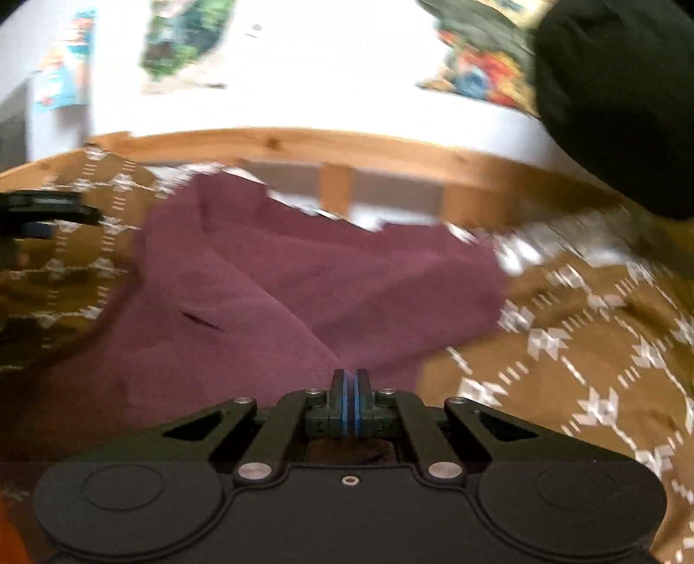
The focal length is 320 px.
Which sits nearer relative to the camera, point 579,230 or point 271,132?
point 579,230

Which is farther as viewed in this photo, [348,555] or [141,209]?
[141,209]

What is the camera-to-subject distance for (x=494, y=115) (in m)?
0.430

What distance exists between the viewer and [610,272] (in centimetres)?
24.0

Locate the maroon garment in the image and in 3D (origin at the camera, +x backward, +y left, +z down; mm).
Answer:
[303, 278], at (-322, 48, -20)

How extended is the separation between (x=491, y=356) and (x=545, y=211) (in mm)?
304

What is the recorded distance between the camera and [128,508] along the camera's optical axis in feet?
0.118

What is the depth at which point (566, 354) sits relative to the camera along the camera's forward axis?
228mm

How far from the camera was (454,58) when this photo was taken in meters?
0.399

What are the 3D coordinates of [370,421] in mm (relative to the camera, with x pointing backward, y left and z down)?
(-94, -6, 38)

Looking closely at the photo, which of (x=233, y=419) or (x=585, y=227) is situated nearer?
(x=233, y=419)

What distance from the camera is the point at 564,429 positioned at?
190mm

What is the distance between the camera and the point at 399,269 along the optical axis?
0.301 metres

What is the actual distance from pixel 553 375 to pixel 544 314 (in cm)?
5.8

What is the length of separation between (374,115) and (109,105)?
64.6 centimetres

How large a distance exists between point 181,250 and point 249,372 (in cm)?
19.7

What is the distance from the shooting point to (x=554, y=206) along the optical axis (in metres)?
0.415

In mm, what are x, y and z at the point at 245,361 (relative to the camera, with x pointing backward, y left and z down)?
(-254, 87, 52)
